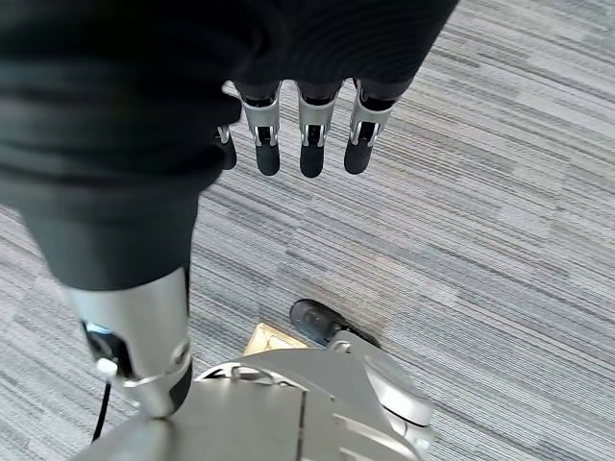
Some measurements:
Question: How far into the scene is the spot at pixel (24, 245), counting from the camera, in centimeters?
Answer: 68.6

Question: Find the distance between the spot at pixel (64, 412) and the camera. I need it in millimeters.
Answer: 611

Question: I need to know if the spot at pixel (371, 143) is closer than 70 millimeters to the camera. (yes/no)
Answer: no

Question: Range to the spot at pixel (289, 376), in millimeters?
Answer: 165

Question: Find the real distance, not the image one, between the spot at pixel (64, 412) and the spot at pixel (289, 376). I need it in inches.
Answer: 27.2

